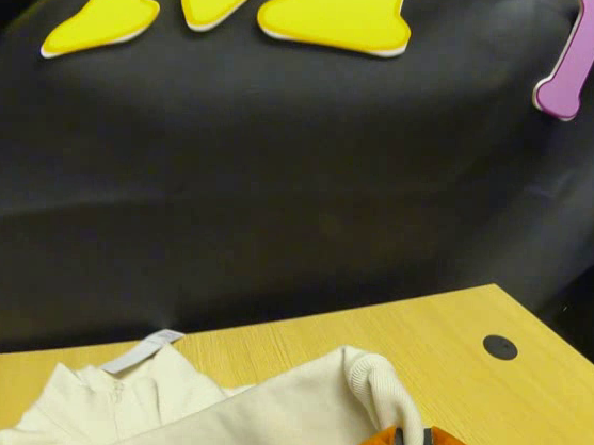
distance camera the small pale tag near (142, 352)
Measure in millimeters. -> It's 318mm away.
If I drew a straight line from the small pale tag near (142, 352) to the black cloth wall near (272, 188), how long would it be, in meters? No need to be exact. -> Somewhere around 0.23m.
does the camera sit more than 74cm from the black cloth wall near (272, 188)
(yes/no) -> No
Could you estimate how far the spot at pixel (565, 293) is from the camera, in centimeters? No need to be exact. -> I'd say 52cm.
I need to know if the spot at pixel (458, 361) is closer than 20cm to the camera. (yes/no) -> No
